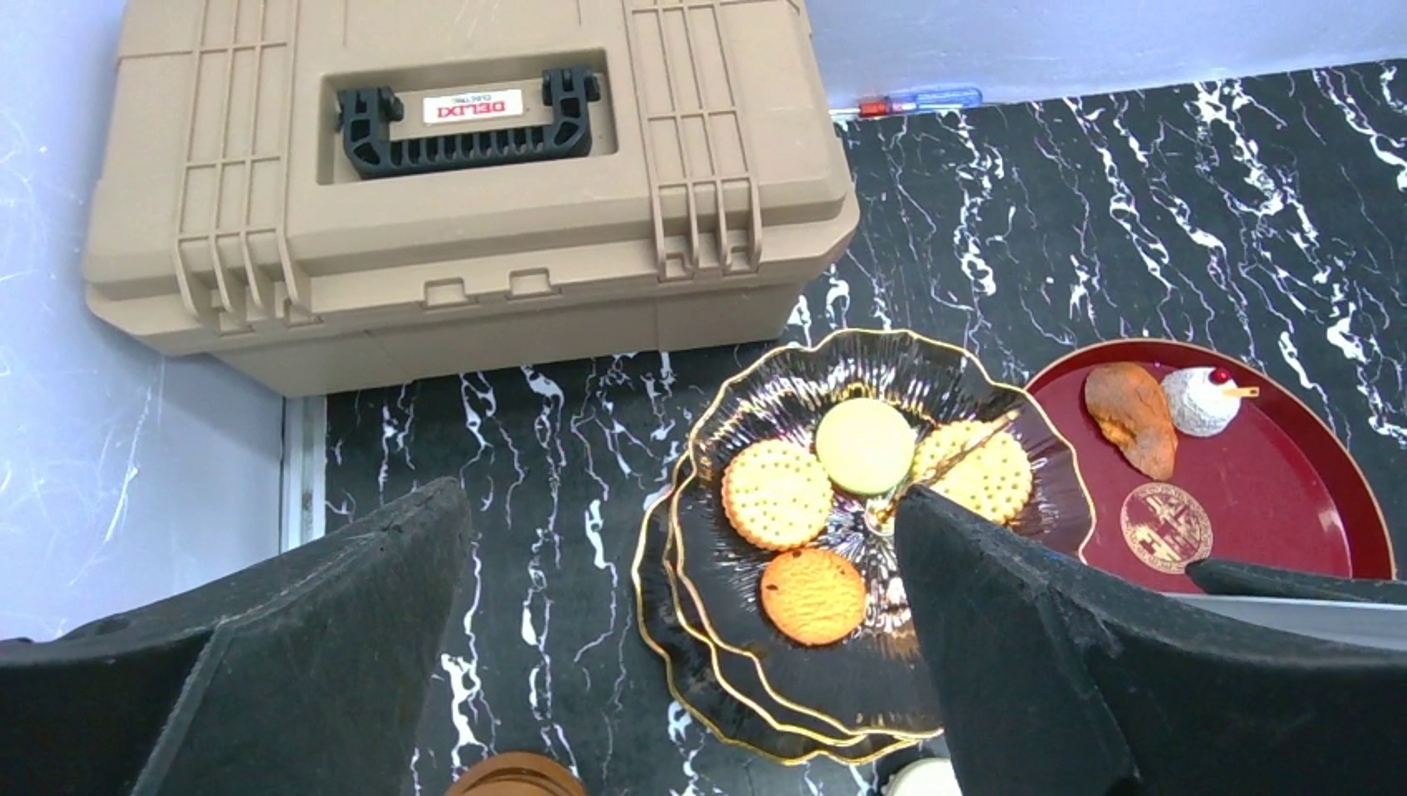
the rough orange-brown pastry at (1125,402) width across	53 mm
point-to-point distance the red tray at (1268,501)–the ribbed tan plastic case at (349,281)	685 mm
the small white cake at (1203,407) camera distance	557 mm
